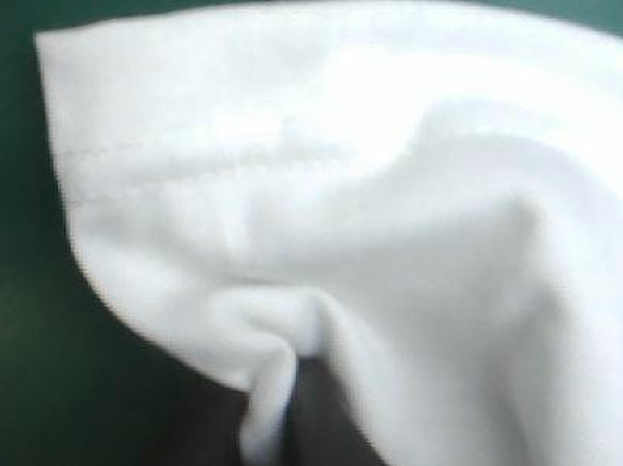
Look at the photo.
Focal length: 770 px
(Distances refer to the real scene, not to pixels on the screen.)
Could you work out the distance between pixel 393,424 and pixel 451,388? 1.0 centimetres or so.
Can you estimate how far pixel 44,415 is from pixel 622,200? That's roughly 9.3 centimetres.
In this picture, how far from the camera is pixel 393,424? It's roughly 11.8 centimetres from the lens.
Find the depth of pixel 451,388. Estimated at 12.0 centimetres.
the depth at pixel 44,415? 12.1 centimetres from the camera.
How far into the scene is pixel 622,200, counting from the camera? It's 11.5 centimetres away.
Report the depth value at pixel 97,255. Roughly 10.4 centimetres from the viewpoint.
